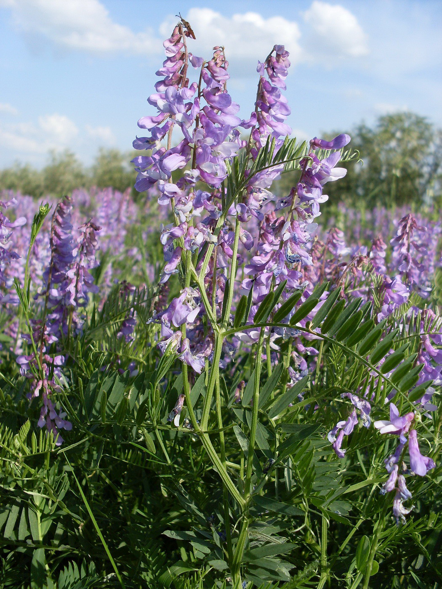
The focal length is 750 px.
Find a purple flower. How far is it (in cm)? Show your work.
Position in the image: (417, 457)
Edge pixels: (409, 432), (424, 476)
Size in the image = √((424 - 409)² + (476 - 432)²) = 46 px
Physical size ≈ 1.4 cm
Depth = focal length × physical size / size in the image = 750 × 1.4 / 46 = 22.8 cm
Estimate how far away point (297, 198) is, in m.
0.282
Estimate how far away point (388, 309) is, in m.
0.323
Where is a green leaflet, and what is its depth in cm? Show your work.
Position in the image: (287, 397)
Edge pixels: (269, 416), (309, 376)
Size in the image = √((309 - 269)² + (416 - 376)²) = 57 px
Physical size ≈ 2.1 cm
Depth = focal length × physical size / size in the image = 750 × 2.1 / 57 = 27.6 cm
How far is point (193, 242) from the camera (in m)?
0.256
